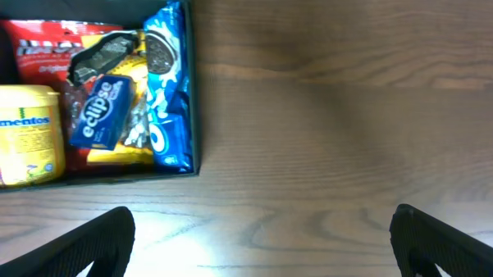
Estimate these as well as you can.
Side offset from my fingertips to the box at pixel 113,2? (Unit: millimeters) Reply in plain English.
Measured left/right from the fingertips, the box at pixel 113,2 sits 147 mm left.

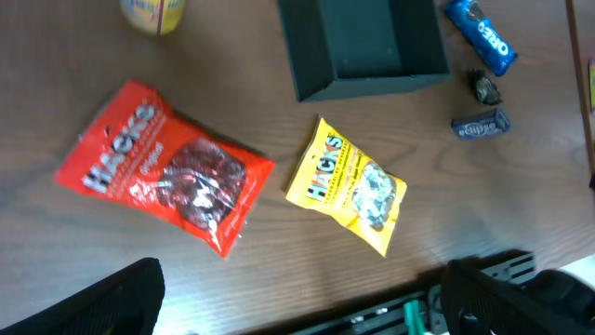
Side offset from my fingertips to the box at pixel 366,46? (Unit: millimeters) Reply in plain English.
Measured left/right from the fingertips, the box at pixel 366,46 sits 97 mm right.

